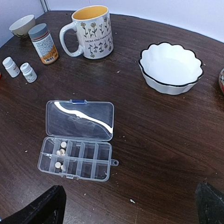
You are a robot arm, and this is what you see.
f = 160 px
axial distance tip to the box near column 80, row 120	0.177m
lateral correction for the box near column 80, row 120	Left
